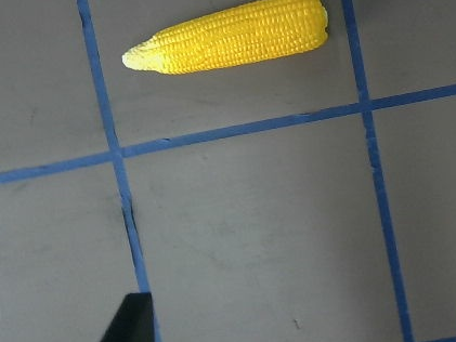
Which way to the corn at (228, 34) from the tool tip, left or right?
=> Easy: left.
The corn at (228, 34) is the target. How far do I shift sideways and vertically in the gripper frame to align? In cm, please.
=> Go 4.2 centimetres left and 10.3 centimetres up.
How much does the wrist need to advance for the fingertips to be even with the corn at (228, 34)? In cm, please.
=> About 27.3 centimetres.
